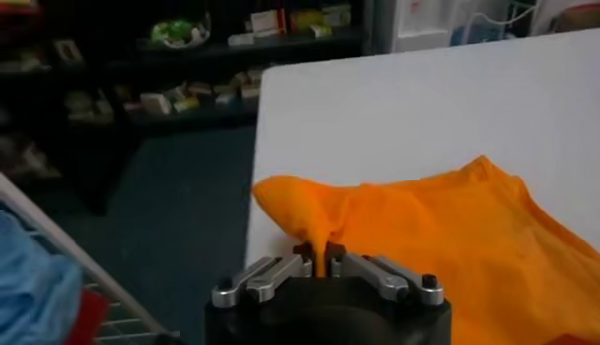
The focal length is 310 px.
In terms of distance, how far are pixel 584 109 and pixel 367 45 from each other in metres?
1.492

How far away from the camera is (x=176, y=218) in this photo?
140.6cm

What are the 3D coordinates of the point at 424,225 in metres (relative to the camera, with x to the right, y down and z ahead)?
(0.114, 0.044, 0.283)

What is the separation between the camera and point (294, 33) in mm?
1593

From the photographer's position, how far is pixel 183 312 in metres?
1.097

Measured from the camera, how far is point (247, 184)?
59.99 inches

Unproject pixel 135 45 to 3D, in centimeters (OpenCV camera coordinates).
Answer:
(-83.4, -66.8, 155.3)

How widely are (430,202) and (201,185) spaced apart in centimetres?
139.3

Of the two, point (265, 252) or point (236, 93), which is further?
point (236, 93)

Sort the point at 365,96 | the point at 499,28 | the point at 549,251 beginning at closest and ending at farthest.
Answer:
the point at 549,251, the point at 365,96, the point at 499,28

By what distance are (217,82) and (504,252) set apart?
6.025 ft

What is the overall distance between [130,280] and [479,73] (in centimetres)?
132.1

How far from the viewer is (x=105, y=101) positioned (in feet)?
5.902

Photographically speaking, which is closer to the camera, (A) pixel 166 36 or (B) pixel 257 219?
(B) pixel 257 219

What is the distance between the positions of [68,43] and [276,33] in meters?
1.056

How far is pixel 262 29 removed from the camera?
1584 millimetres

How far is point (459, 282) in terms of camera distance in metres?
0.259

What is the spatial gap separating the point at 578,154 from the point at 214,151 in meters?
1.596

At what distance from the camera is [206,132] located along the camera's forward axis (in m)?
1.857

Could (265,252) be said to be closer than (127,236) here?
Yes

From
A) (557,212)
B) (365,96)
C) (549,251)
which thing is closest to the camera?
(549,251)

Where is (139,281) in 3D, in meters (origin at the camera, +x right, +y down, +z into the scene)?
(-0.628, 0.406, 1.199)

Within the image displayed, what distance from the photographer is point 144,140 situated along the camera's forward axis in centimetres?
186.0
